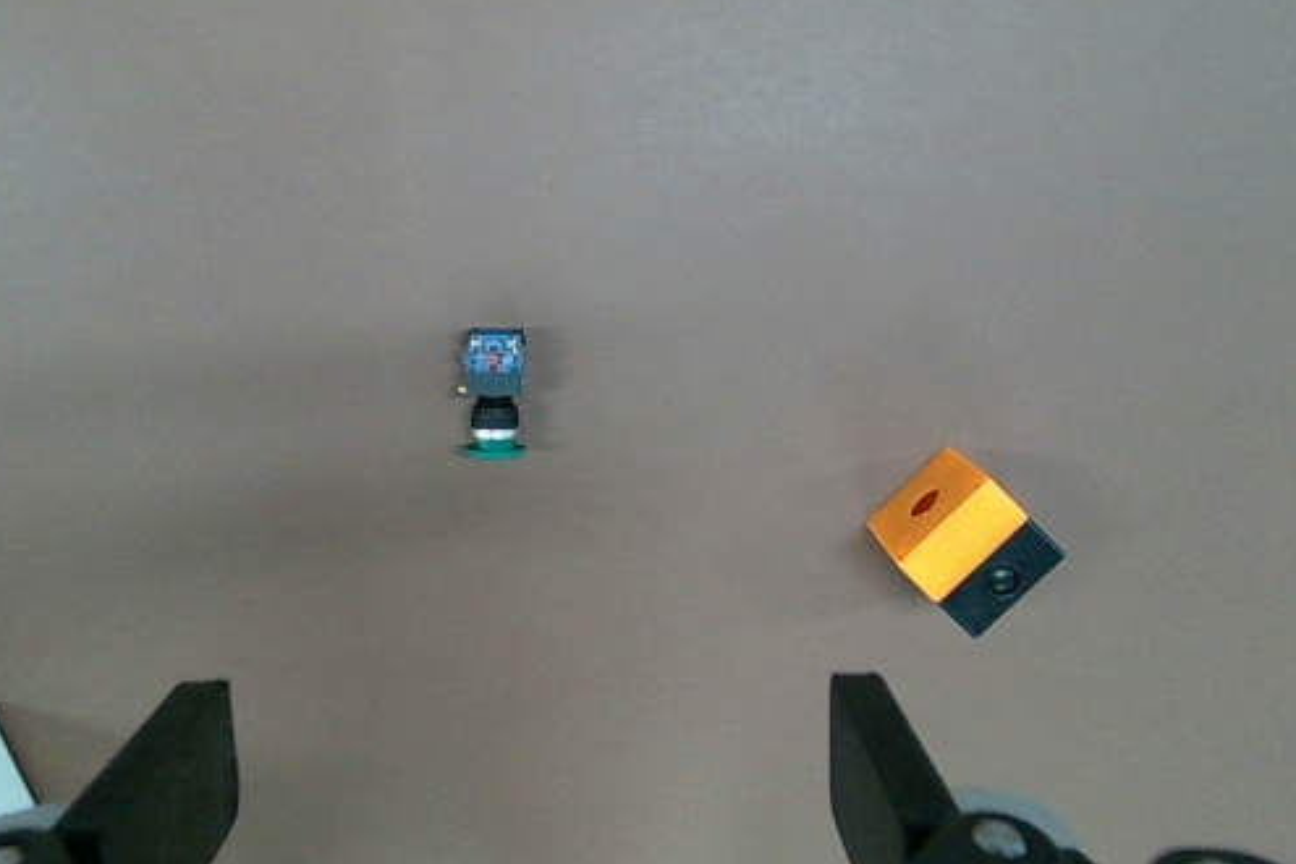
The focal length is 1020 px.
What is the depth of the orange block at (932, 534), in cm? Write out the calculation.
Physical size ≈ 7.0 cm
Edges: (899, 566), (990, 480)
Size in the image = sqrt((990 - 899)^2 + (566 - 480)^2) = 125 px
Depth = focal length * physical size / size in the image = 1020 * 7.0 / 125 = 57.1 cm
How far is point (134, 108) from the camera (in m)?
0.616
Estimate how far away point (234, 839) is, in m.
0.683
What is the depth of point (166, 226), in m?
0.626
